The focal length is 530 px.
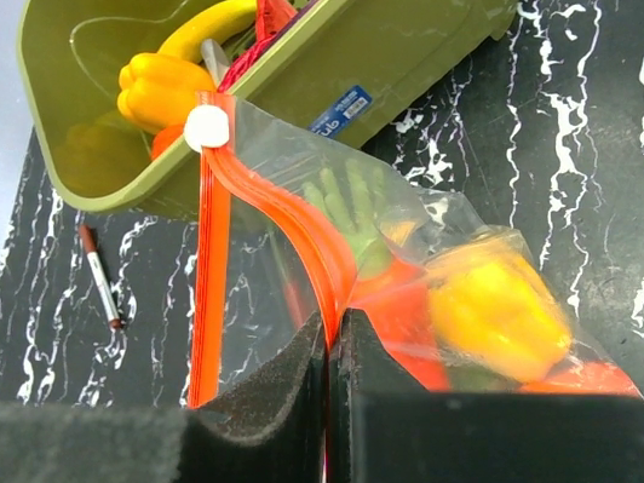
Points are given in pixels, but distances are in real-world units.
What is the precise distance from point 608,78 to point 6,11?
784mm

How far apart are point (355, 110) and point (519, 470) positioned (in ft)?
1.230

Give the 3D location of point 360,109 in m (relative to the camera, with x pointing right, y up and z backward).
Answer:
(0.029, 0.097, -0.391)

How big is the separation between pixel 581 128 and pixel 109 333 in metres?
0.500

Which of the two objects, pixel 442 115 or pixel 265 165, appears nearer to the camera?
pixel 265 165

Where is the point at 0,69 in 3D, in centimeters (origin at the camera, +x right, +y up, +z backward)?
(-44.2, 23.7, -76.4)

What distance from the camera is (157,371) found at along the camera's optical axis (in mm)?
528

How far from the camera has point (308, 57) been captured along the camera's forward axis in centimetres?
32.6

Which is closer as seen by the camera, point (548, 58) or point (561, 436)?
point (561, 436)

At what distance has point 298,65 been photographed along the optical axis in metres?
0.328

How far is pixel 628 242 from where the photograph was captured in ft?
1.078

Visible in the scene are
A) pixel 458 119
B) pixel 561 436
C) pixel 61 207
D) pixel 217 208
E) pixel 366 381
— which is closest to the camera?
pixel 561 436

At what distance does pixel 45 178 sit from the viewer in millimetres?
717

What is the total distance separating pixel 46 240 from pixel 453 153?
527 millimetres

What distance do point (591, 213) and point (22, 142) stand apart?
74.8 cm

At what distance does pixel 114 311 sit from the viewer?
57.5 centimetres

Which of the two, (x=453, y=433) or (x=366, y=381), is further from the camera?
(x=366, y=381)

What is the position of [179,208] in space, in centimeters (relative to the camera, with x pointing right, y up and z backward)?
(-10.2, 2.3, -39.0)

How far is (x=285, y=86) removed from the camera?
337 millimetres

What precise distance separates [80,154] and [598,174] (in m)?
0.389

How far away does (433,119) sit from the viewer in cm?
42.8

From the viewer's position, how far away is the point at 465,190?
1.308 ft

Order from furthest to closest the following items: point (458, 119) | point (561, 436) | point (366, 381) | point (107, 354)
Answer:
point (107, 354) > point (458, 119) > point (366, 381) > point (561, 436)
